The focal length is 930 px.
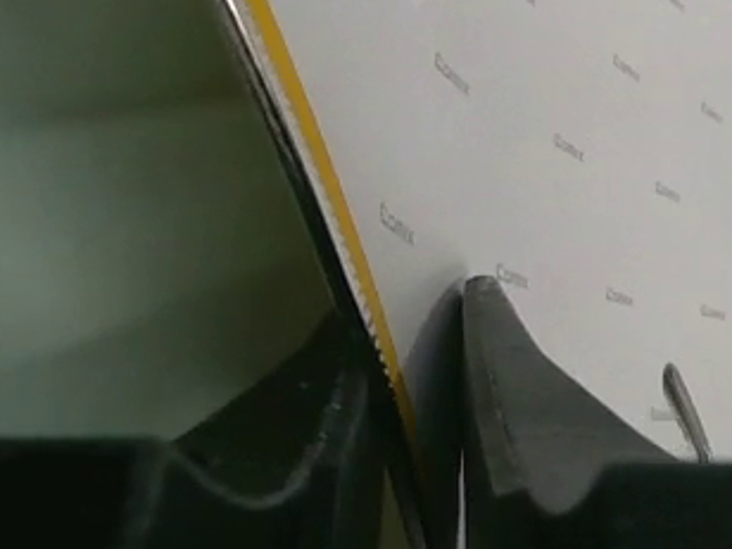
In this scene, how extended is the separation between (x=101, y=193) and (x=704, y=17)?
196mm

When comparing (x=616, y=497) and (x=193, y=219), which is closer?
(x=616, y=497)

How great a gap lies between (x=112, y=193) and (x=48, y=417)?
0.037 metres

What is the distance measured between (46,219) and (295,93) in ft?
0.160

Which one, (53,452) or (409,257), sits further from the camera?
(409,257)

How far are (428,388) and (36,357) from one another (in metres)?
0.061

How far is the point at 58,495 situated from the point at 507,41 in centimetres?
16.6

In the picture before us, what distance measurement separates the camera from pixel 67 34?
0.155 metres

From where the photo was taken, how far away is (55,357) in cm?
15.1

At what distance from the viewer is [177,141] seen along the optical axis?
0.167 metres

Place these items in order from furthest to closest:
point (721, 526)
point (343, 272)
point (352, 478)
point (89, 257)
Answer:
1. point (89, 257)
2. point (343, 272)
3. point (352, 478)
4. point (721, 526)

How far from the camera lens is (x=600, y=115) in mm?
213

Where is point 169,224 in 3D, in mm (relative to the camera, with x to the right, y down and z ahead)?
(-35, -9, 165)

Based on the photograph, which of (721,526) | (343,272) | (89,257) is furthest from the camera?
(89,257)

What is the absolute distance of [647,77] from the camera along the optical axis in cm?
23.6

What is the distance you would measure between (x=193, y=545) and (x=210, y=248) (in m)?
0.129

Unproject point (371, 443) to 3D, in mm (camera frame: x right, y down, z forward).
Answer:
(0, 18, 105)

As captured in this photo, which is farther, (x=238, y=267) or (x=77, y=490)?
(x=238, y=267)

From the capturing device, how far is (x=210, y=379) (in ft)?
0.552

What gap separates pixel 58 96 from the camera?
0.504 feet

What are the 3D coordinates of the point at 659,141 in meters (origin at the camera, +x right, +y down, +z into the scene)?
(0.075, -0.035, 0.236)

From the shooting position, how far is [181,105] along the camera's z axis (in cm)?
16.8

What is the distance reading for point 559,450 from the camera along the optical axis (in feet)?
0.261
